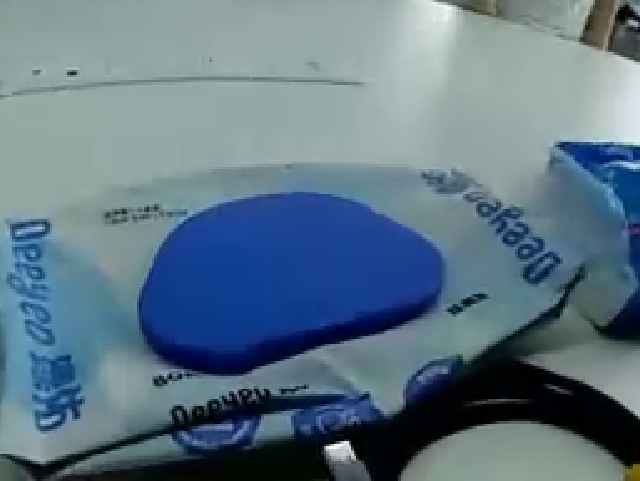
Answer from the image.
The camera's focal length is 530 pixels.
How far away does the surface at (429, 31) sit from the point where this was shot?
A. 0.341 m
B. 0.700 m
B. 0.700 m

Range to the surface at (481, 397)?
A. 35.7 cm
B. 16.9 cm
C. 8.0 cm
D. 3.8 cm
B. 16.9 cm

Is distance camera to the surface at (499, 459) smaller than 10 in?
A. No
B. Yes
B. Yes

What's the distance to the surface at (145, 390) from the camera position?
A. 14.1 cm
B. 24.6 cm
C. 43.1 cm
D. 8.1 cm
A. 14.1 cm

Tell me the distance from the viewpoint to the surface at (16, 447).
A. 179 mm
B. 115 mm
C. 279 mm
B. 115 mm

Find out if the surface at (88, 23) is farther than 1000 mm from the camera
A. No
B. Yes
A. No

